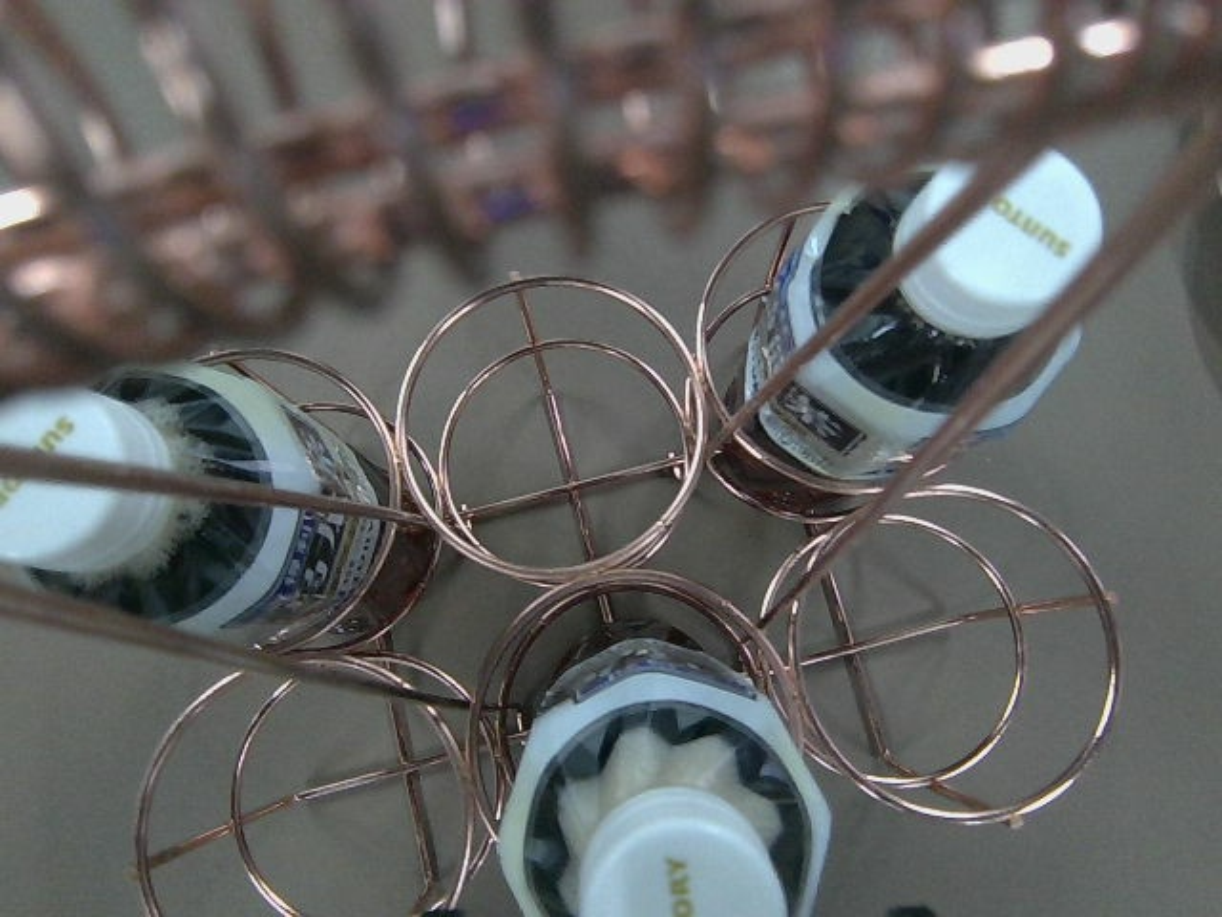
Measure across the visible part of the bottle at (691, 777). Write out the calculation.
Real size ≈ 6.1 cm
Opposite edges: (516, 777), (810, 777)
Size in the image = 810 - 516 = 294 px
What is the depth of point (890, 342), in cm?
20.0
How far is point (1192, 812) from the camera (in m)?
0.331
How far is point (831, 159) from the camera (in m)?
0.175
